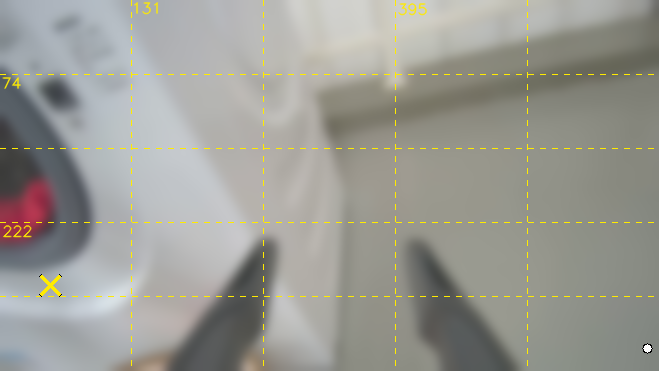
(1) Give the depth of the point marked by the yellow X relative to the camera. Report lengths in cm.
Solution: 41.0
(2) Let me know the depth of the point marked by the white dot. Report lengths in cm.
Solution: 38.0
